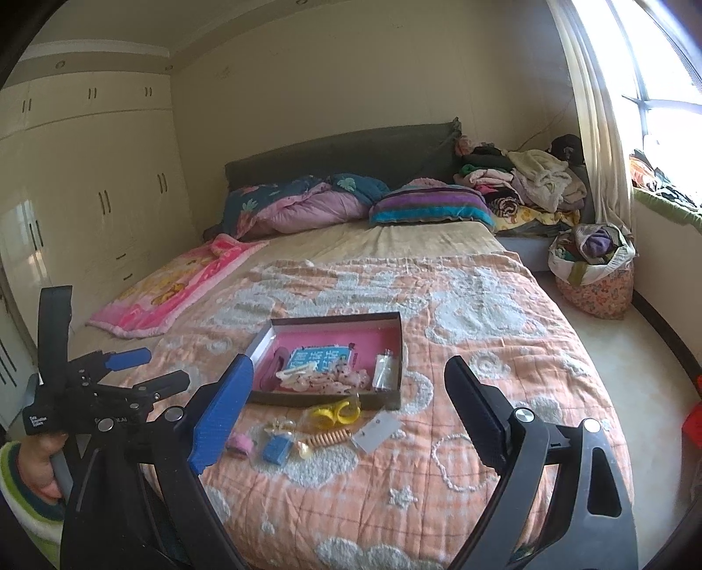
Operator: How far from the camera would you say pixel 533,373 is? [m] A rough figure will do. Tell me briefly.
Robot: Somewhere near 0.4 m.
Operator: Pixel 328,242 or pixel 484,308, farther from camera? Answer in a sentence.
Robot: I think pixel 328,242.
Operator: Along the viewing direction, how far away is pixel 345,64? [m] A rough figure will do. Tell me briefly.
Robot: Around 1.8 m.
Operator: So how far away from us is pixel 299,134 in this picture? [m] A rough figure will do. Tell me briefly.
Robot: Around 2.2 m.
